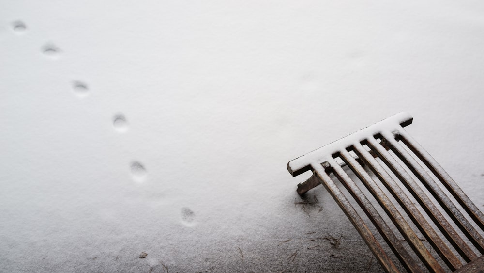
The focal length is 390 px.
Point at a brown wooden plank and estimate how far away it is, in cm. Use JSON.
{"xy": [409, 209], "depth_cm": 113.6}
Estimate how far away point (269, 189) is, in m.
1.463
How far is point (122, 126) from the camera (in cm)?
155.6
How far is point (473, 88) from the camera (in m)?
1.670
